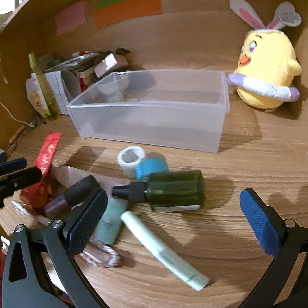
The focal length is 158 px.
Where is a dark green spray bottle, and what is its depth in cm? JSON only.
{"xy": [170, 190], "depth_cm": 13.9}
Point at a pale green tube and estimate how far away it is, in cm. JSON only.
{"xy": [163, 249], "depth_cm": 11.8}
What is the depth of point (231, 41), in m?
0.316
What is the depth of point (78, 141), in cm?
27.4
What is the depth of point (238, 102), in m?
0.329
